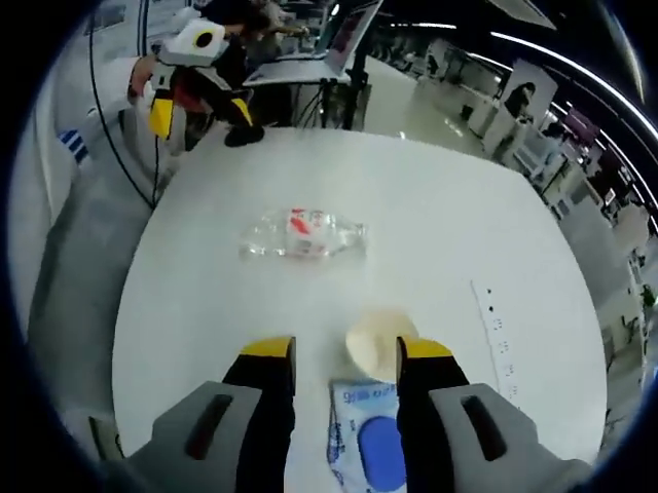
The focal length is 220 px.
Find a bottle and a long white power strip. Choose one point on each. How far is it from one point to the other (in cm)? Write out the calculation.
Bottle: at (304, 233), depth ≈ 26.0 cm
Long white power strip: at (489, 312), depth ≈ 27.9 cm
Difference across the image ≈ 31.2 cm
Depth difference = 27.9 − 26.0 = 1.9 cm
Straight-line distance = √(difference across the image² + depth difference²) = √(31.2² + 1.9²) = 31.3 cm
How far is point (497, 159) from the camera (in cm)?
253.8
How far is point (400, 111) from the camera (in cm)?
165.2
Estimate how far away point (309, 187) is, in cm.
38.8
